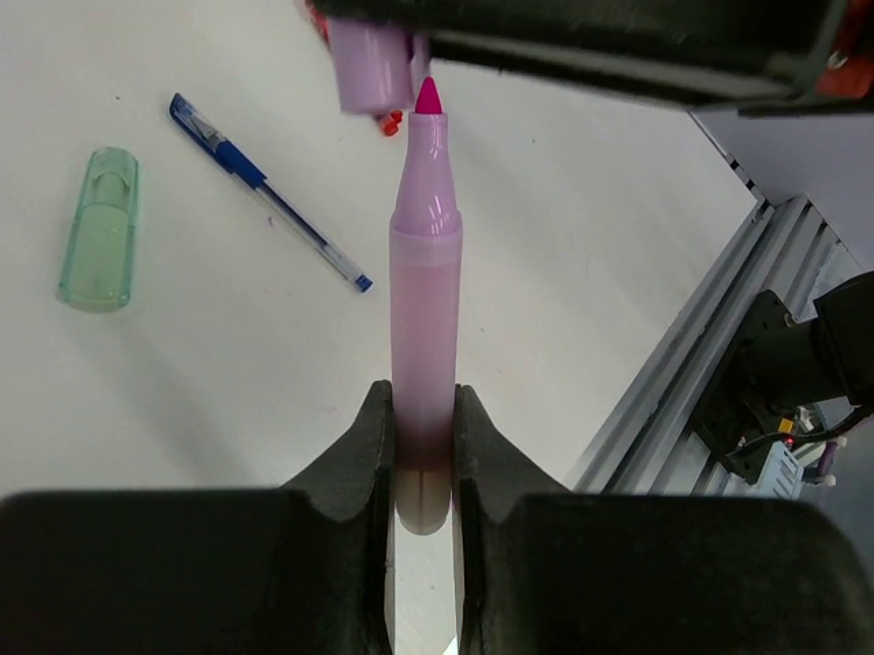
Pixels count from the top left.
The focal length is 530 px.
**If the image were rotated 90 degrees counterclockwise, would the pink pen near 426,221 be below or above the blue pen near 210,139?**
above

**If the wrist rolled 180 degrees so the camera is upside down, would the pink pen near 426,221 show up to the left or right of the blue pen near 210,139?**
left

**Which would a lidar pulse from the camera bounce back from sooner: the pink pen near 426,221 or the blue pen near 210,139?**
the pink pen

